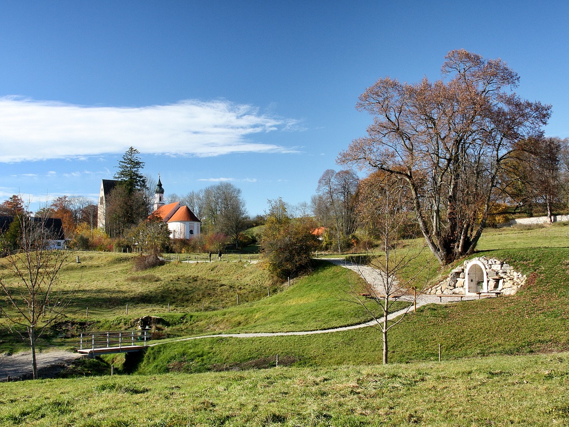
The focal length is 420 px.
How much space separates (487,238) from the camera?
4215 centimetres

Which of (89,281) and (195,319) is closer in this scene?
(195,319)

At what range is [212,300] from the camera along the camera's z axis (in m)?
35.7

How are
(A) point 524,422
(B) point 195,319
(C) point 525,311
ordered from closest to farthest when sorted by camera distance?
(A) point 524,422 < (C) point 525,311 < (B) point 195,319

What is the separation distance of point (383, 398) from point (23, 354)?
68.4 ft

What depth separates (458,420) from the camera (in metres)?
6.74

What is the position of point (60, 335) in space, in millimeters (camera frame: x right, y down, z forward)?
(-14000, 7646, 26319)

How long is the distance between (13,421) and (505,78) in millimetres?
28817

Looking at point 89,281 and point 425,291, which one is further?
point 89,281

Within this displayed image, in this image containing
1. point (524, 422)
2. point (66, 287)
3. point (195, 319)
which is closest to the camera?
point (524, 422)

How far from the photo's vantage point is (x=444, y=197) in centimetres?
2725

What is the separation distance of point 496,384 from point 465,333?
9123 millimetres

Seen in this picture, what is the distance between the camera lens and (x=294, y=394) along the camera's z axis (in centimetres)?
875

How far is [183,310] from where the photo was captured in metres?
33.4

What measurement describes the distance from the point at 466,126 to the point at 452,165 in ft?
9.85

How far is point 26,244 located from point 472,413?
1454 centimetres

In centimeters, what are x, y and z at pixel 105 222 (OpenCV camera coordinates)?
(-3208, 163, 7549)

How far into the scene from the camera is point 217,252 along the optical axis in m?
63.9

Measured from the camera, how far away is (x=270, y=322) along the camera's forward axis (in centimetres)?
2448

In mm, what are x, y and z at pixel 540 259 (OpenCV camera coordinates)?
(14334, 2581, 23491)

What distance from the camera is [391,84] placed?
2738cm

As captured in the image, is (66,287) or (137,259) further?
(137,259)

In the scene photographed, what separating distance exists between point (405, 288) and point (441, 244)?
3.83 meters
